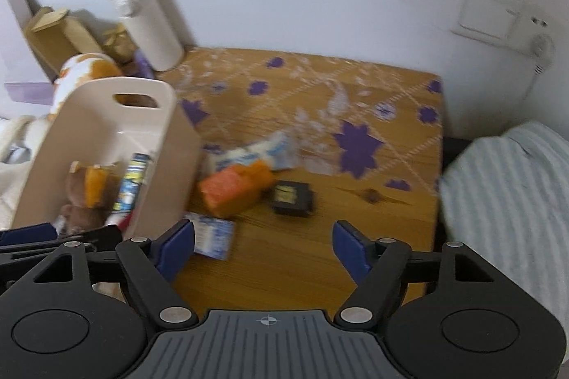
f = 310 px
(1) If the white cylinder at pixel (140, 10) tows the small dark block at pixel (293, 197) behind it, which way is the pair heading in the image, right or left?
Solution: left
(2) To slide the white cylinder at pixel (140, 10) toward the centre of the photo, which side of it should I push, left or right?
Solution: left
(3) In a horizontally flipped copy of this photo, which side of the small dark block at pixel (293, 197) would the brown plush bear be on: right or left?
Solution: right
